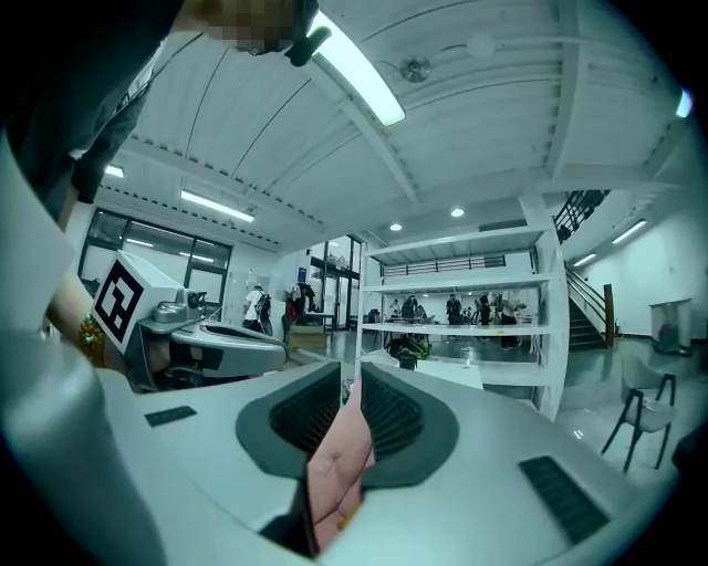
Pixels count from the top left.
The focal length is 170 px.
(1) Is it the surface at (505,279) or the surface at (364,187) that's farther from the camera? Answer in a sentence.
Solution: Of the pair the surface at (505,279) and the surface at (364,187), the one farther out is the surface at (364,187).
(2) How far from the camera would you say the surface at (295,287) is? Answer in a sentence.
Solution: The surface at (295,287) lies at roughly 483 cm from the camera.
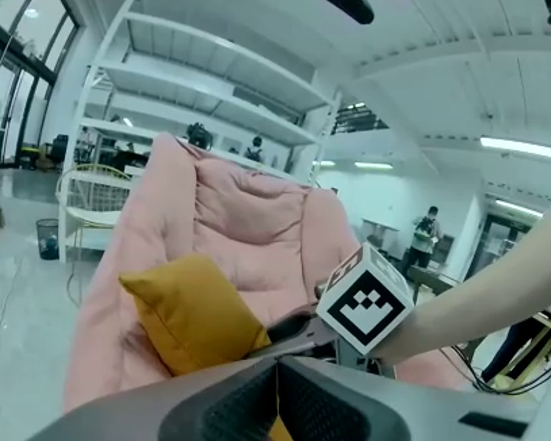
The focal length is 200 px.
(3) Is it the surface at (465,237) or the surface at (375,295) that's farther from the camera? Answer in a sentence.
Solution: Of the pair the surface at (465,237) and the surface at (375,295), the one farther out is the surface at (465,237).
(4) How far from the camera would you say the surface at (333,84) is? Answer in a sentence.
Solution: The surface at (333,84) lies at roughly 248 cm from the camera.
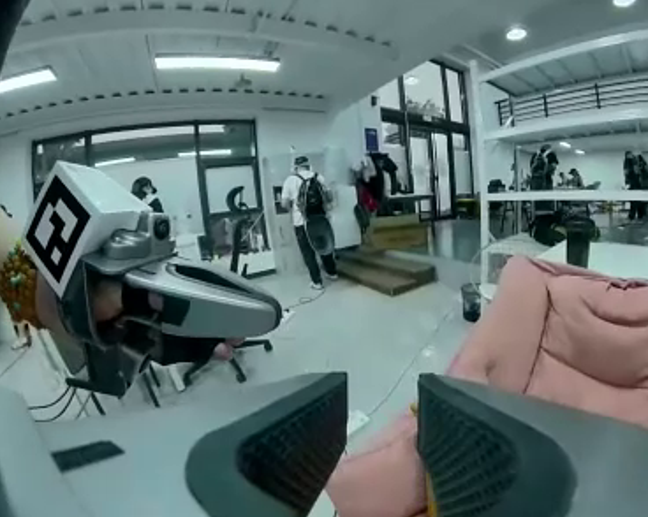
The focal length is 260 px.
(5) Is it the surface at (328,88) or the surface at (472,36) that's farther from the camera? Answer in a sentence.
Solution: Of the pair the surface at (328,88) and the surface at (472,36), the one farther out is the surface at (328,88).
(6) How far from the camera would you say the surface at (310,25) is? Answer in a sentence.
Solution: The surface at (310,25) lies at roughly 224 cm from the camera.
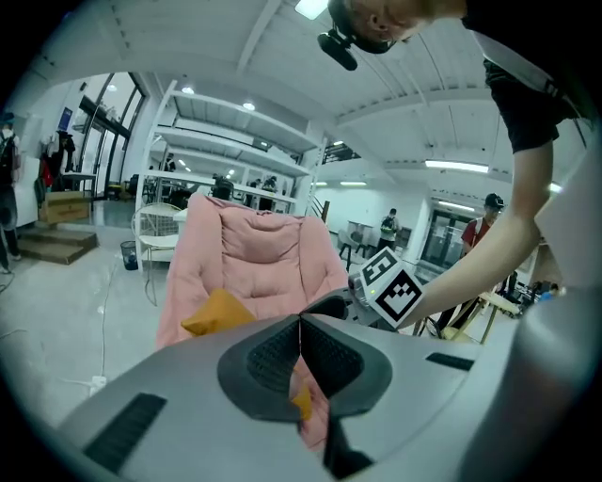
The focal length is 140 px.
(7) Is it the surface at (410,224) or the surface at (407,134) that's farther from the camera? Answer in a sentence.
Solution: Of the pair the surface at (410,224) and the surface at (407,134), the one farther out is the surface at (410,224).
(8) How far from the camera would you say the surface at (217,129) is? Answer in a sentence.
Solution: The surface at (217,129) lies at roughly 151 cm from the camera.
